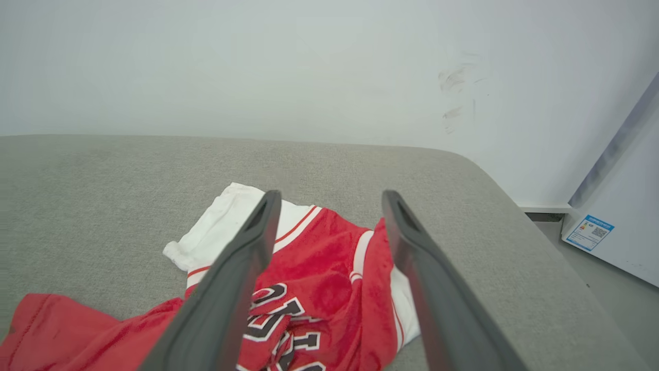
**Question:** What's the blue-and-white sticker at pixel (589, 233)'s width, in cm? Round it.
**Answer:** 10 centimetres

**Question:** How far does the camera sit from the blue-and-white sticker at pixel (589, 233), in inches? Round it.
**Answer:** 27 inches

